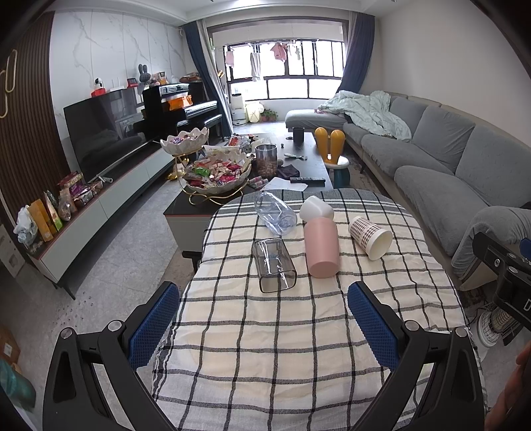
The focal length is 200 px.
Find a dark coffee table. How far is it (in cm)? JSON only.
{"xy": [312, 168], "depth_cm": 99.2}
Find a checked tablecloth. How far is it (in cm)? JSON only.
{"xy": [281, 338], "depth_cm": 29.0}
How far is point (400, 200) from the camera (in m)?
1.048
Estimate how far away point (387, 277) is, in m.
0.353
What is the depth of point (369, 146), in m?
1.425
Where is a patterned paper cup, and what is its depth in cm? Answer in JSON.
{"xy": [370, 237], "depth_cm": 37.1}
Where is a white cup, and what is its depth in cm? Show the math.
Position in the image: (316, 208)
Edges: (299, 210), (331, 206)
Apparent size = sqrt((331 - 299)^2 + (210 - 206)^2) = 32 px
Physical size ≈ 7.6 cm
Depth = focal length * physical size / apparent size = 200 * 7.6 / 32 = 47.5 cm
